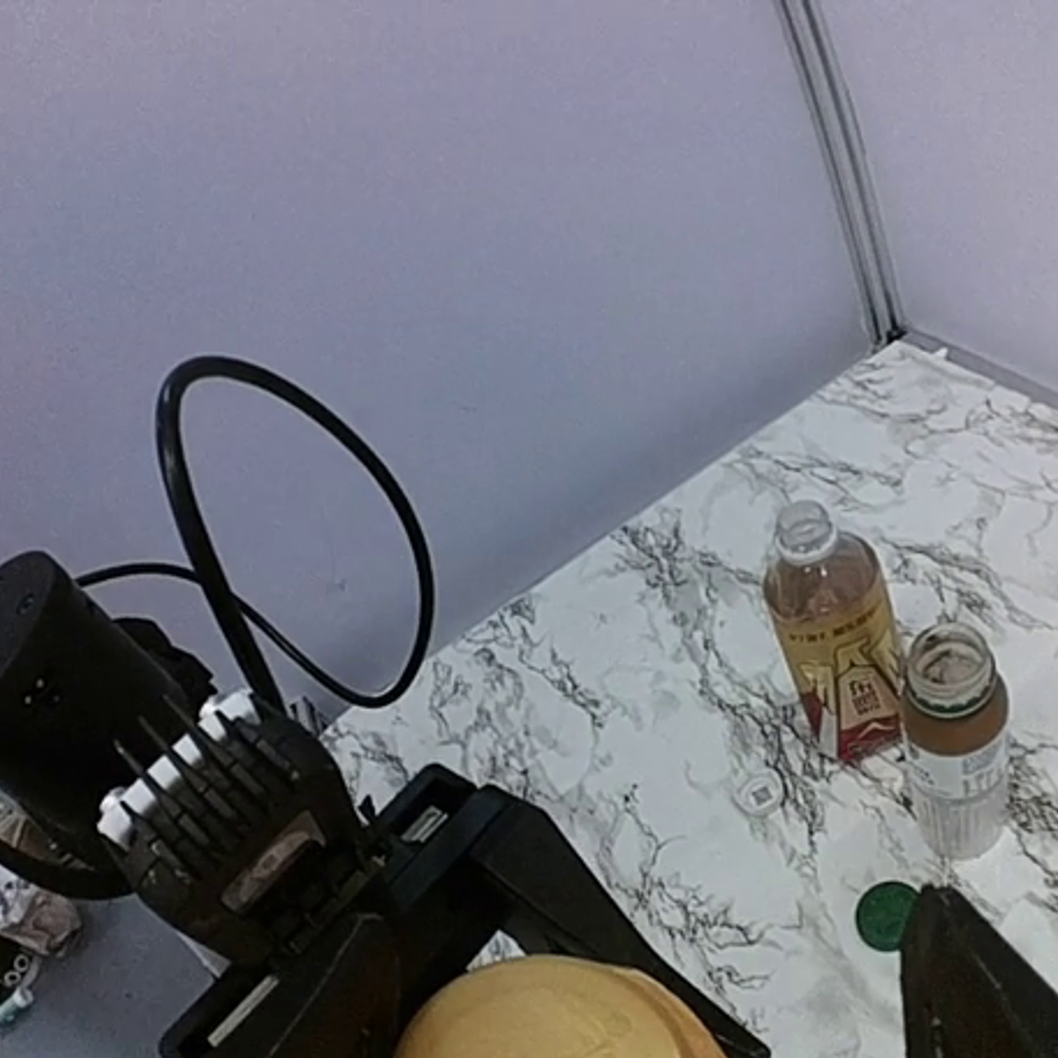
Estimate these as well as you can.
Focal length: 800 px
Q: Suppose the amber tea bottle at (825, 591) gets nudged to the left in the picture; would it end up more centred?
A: yes
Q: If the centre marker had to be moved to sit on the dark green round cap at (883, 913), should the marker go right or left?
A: right
